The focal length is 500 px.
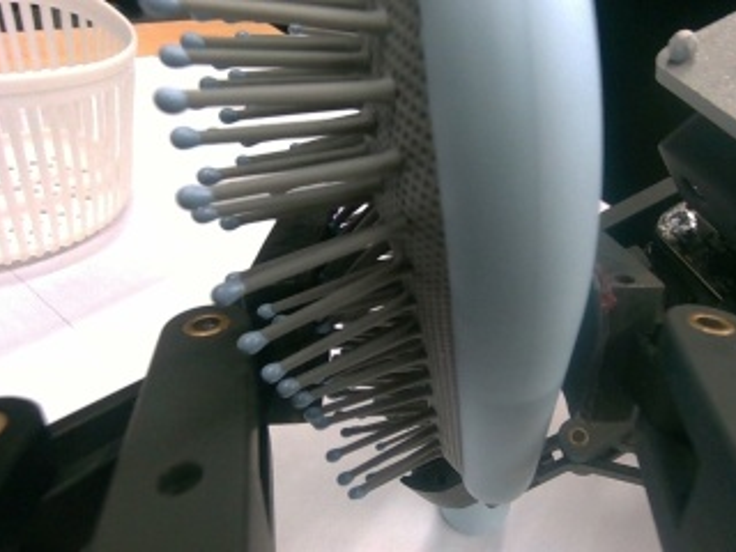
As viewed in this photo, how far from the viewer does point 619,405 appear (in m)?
0.10

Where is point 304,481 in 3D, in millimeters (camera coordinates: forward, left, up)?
(207, 26, -85)

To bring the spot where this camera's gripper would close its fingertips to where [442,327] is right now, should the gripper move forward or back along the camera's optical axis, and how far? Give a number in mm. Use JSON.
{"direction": "back", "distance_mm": 36}

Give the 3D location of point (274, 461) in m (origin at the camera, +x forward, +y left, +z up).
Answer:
(0.210, 0.038, -0.077)

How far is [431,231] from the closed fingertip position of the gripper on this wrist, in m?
0.04

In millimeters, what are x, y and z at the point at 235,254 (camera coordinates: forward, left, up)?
(290, 74, 12)

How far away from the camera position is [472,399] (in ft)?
0.24

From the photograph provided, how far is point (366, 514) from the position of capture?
20.3 cm

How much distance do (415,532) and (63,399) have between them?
151 millimetres

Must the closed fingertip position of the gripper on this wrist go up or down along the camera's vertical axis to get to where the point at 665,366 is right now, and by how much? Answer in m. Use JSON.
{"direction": "down", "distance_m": 0.018}

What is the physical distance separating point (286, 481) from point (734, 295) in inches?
6.74

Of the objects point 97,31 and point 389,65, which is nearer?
point 389,65

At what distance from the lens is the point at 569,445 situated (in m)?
0.12

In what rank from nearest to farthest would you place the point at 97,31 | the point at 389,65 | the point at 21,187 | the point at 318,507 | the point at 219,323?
the point at 389,65
the point at 219,323
the point at 318,507
the point at 21,187
the point at 97,31

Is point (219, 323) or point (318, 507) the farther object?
point (318, 507)

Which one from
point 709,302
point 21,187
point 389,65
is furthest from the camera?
point 21,187

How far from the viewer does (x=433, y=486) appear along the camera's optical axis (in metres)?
0.12

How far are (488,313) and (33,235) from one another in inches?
9.67

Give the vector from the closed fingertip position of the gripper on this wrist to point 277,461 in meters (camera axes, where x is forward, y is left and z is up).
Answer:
(0.103, 0.050, -0.081)

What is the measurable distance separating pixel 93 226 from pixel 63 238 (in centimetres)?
1.6

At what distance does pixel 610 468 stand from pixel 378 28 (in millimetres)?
120

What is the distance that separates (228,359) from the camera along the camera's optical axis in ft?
0.24

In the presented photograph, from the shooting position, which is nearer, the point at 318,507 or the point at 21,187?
the point at 318,507

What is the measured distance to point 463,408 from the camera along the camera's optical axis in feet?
0.25

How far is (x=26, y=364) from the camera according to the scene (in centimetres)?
21.4

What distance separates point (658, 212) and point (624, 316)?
3.16 inches

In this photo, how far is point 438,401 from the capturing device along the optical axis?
8.6cm
